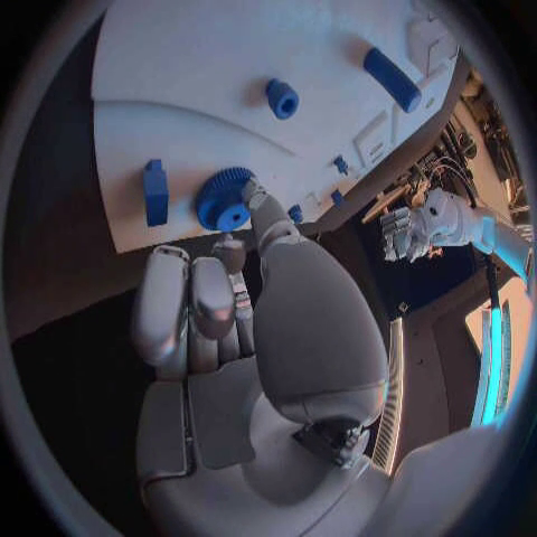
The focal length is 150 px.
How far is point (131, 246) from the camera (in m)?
0.10
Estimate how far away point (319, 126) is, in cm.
9.7
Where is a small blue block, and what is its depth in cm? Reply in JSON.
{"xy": [154, 190], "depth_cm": 6.0}
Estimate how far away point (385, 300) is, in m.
2.25
